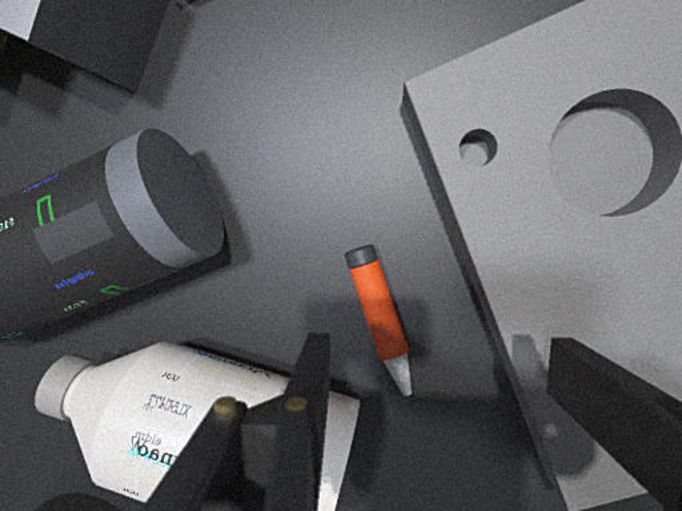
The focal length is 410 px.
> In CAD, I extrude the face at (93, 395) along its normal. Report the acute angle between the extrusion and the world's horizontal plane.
43°
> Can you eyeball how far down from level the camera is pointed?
81°
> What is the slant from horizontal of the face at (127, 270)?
53°
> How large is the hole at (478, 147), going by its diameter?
1.6 cm
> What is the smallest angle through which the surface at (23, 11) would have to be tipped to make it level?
0°
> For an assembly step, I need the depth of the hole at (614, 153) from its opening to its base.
2.0 cm
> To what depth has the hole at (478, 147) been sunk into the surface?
1.8 cm
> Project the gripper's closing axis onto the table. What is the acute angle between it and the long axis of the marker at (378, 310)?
70°
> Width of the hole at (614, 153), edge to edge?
5.2 cm
